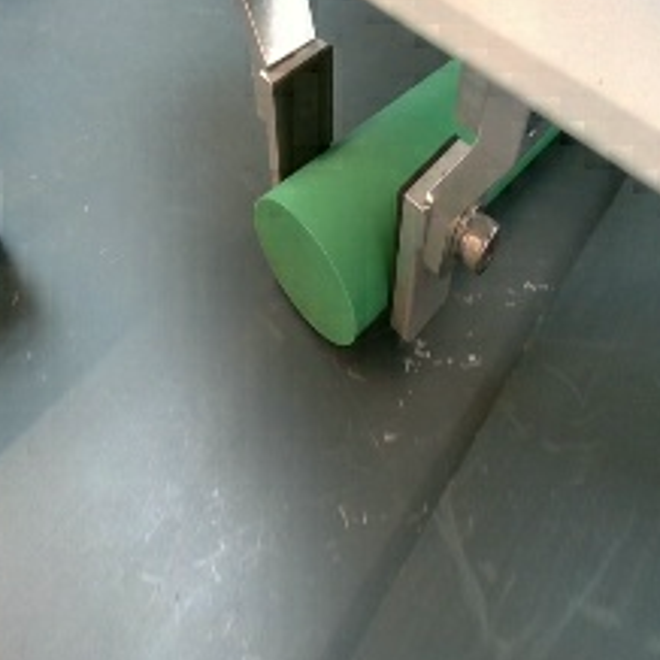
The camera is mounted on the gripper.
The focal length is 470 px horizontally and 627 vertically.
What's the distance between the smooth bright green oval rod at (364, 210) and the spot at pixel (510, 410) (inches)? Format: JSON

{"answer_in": 2.2}

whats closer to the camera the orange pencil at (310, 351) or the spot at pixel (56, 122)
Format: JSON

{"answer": null}

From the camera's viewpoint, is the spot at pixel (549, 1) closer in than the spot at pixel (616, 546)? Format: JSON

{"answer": true}

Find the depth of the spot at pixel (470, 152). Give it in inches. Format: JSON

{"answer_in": 4.1}

